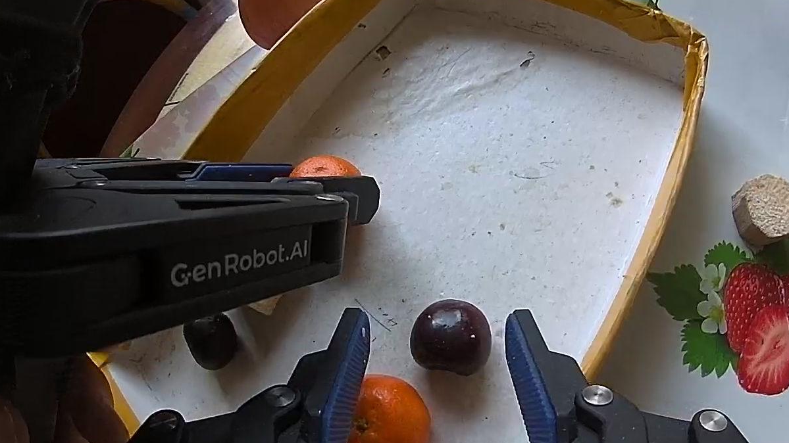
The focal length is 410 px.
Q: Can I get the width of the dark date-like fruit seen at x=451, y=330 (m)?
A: 0.03 m
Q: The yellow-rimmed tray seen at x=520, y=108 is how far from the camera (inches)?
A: 8 in
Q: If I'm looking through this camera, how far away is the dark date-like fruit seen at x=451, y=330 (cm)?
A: 13 cm
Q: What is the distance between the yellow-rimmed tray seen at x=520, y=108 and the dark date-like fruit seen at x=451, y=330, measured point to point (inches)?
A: 5 in
